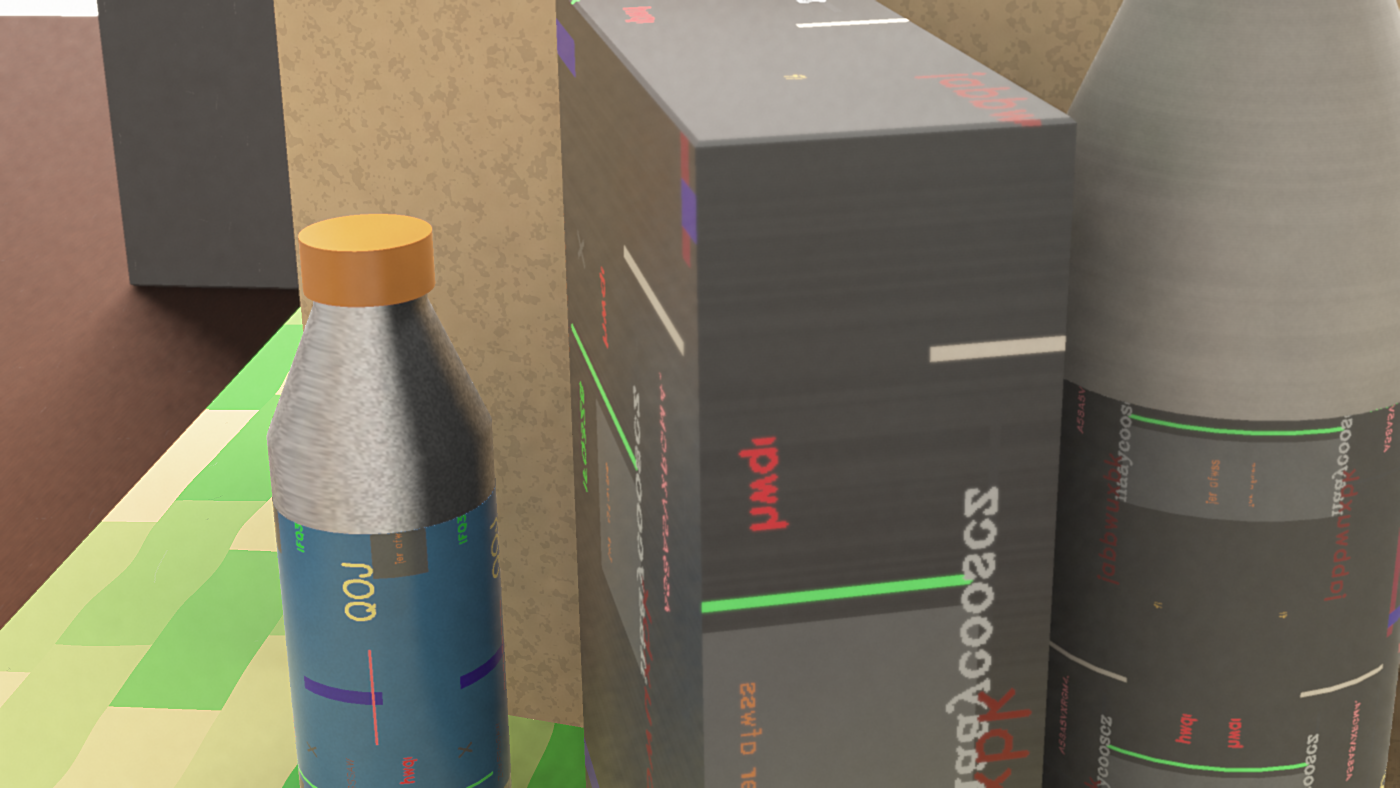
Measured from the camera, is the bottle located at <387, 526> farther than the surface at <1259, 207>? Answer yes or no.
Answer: Yes.
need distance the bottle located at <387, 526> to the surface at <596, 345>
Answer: 6.8 centimetres.
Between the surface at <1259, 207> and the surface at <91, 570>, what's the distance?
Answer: 43.5 centimetres.
